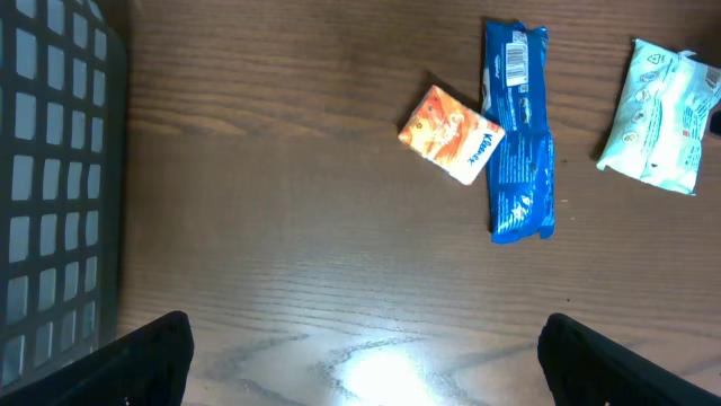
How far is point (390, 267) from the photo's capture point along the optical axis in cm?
33.2

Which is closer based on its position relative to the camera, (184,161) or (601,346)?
(601,346)

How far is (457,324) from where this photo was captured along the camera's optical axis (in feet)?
1.093

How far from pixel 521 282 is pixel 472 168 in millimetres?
117

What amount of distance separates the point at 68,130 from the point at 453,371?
14.19 inches

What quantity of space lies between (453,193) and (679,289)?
0.739 feet

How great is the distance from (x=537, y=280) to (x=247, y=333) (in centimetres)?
27.0

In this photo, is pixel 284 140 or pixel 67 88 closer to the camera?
pixel 67 88

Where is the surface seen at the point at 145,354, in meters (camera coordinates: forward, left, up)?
(0.080, 0.048, -0.033)

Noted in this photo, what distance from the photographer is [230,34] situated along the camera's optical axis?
32.9cm

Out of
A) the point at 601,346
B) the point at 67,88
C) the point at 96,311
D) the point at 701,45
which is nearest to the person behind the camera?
the point at 601,346

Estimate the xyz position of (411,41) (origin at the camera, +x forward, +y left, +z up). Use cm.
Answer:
(32.8, -4.3, 14.6)

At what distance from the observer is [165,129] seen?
332 mm

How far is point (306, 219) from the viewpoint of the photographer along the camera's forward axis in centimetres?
33.2

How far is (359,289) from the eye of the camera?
13.12 inches

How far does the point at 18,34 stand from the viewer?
20.3 centimetres

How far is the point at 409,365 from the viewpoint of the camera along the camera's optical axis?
0.334m

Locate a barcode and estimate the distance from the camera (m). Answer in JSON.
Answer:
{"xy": [517, 61], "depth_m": 0.297}
